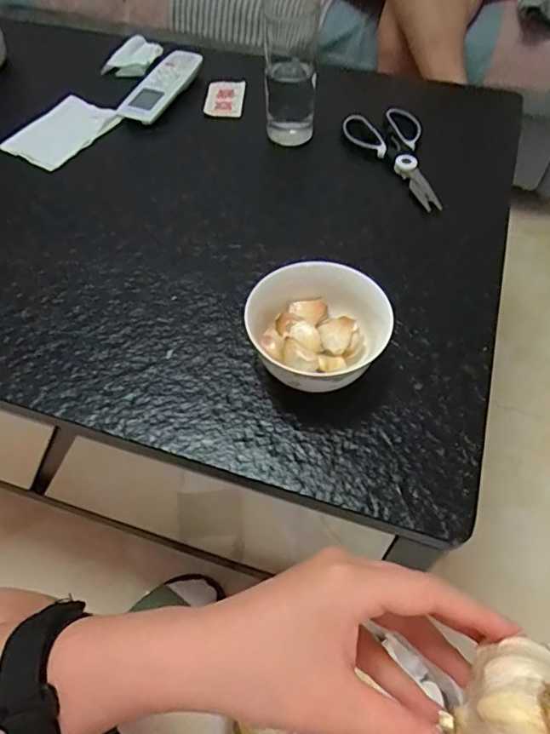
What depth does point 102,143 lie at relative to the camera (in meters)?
0.647

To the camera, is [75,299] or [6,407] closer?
[6,407]

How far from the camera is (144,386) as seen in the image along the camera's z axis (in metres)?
0.423

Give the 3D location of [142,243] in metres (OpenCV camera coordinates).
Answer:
(-0.139, -0.131, 0.530)

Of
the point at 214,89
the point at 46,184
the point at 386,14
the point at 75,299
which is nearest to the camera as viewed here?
the point at 75,299

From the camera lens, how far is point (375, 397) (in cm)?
41.3

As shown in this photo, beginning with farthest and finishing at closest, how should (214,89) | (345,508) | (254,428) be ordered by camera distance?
(214,89)
(254,428)
(345,508)

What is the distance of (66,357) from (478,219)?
17.09 inches

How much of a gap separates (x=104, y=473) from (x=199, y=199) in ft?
1.413

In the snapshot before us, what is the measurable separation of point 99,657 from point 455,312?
0.389 meters

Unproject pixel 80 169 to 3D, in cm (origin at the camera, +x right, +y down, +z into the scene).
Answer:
(-23.9, -24.3, 61.9)

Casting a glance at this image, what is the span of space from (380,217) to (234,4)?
999mm

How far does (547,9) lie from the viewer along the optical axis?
0.867 m

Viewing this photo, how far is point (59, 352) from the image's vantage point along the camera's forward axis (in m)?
0.445

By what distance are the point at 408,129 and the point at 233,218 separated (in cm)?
25.2

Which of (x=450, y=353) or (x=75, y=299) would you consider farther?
(x=75, y=299)

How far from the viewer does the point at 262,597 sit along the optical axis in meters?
0.224

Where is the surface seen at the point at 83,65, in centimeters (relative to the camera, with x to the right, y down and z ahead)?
(-32.6, -51.3, 85.8)

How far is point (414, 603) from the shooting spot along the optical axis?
0.684ft

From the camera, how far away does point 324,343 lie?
40.7cm

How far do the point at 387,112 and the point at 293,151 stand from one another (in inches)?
5.02

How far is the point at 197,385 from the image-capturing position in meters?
0.424
